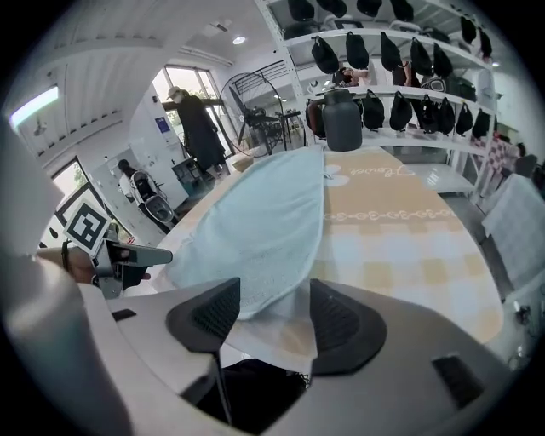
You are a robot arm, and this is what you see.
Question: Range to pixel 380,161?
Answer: Pixel 380,161 sits about 28.6 cm away.

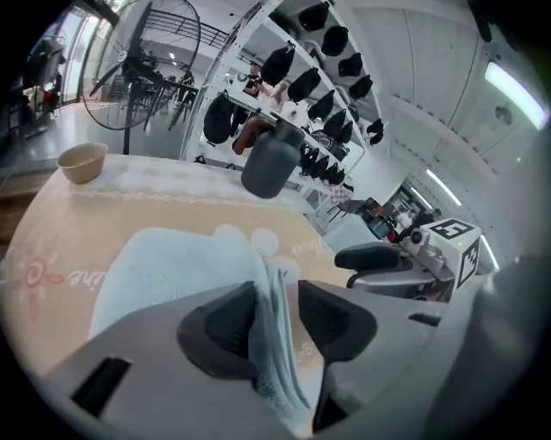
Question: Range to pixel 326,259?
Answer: Pixel 326,259 sits about 32.6 cm away.

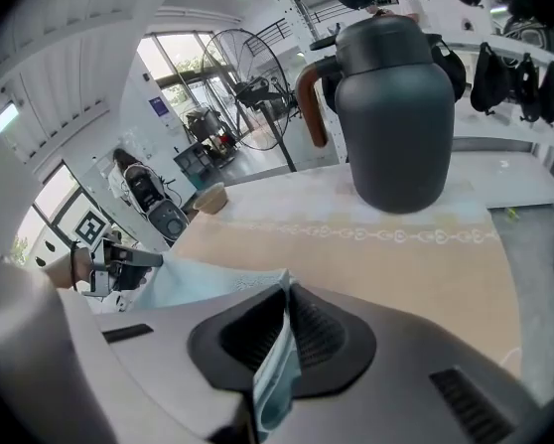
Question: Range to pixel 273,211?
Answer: Pixel 273,211 sits about 30.7 cm away.

